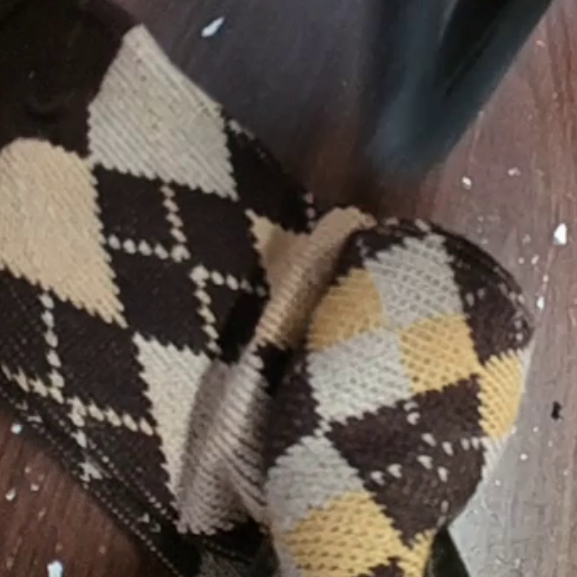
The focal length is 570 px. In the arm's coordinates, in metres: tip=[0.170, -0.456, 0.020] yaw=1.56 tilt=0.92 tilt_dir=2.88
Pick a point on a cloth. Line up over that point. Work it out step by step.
Cloth: at (254, 364)
Spot straight below the gripper: (333, 540)
Gap right in the image ~ -0.020 m
Gap up in the image ~ 0.030 m
Image right, in the arm's axes = (cos(yaw), sin(yaw)) = (cos(1.56), sin(1.56)) = (0.011, 1.000)
Image up, in the arm's axes = (-sin(yaw), cos(yaw)) = (-1.000, 0.011)
Move = gap right * image right + gap up * image up = -0.020 * (0.011, 1.000) + 0.030 * (-1.000, 0.011) = (-0.030, -0.020) m
New position = tip + move = (0.170, -0.456) + (-0.030, -0.020) = (0.140, -0.476) m
Distance to move = sqrt((-0.030)**2 + (-0.020)**2) = 0.036 m
Lined up before moving (within 0.02 m)? 0.036 >= 0.02, so no
